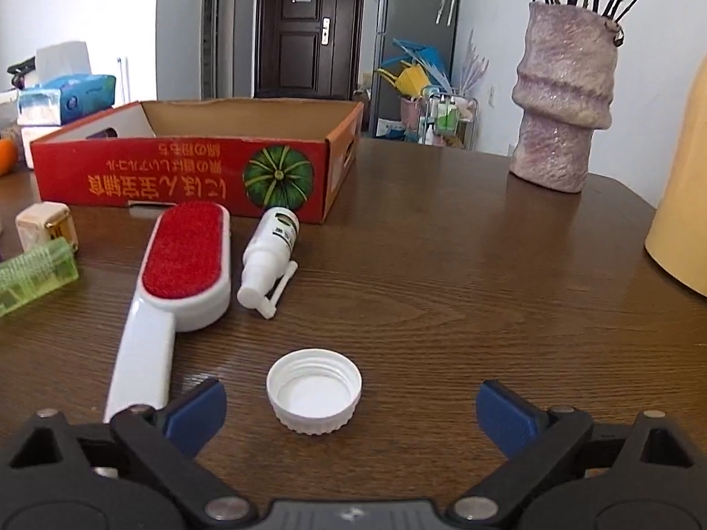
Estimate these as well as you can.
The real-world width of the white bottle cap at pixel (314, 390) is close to 4.1 cm.
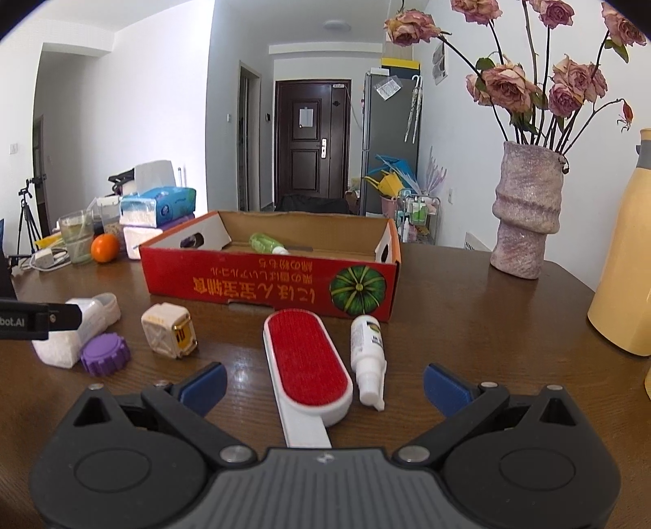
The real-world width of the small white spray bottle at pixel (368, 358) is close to 3.0 cm.
